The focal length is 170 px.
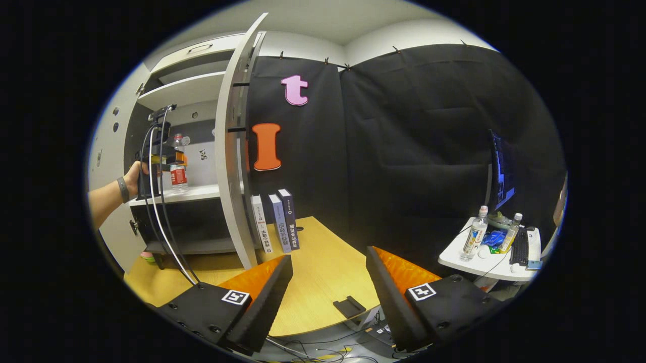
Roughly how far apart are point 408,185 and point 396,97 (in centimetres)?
61.0

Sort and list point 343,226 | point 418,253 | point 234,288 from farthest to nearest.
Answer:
point 343,226, point 418,253, point 234,288

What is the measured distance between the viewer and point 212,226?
0.596 meters

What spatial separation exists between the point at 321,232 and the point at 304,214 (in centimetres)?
21.9

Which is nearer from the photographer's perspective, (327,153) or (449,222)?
(449,222)

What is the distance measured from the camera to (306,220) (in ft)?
3.441

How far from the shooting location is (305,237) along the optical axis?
2.736 ft

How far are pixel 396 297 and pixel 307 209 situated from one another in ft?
3.308

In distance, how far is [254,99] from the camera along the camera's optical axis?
2.457 ft

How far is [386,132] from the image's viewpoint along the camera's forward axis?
87.7cm

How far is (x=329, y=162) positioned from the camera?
3.495 feet

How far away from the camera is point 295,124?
0.906 metres

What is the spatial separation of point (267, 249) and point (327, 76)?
1340 mm

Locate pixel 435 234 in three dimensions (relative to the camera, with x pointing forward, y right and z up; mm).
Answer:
(736, 657, -324)

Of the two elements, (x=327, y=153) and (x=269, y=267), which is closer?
(x=269, y=267)

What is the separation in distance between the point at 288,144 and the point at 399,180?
69.8 cm

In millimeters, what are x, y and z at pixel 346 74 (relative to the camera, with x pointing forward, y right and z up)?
(978, 183, 1005)

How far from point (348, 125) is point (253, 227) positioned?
3.211 feet

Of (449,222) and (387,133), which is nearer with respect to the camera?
(449,222)

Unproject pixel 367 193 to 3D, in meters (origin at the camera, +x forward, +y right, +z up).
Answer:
(1.063, 0.297, -0.060)

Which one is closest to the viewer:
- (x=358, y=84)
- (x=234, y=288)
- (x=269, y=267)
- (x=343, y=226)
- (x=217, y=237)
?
(x=234, y=288)

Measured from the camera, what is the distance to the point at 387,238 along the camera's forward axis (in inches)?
38.62

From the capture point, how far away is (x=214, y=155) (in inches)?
23.82
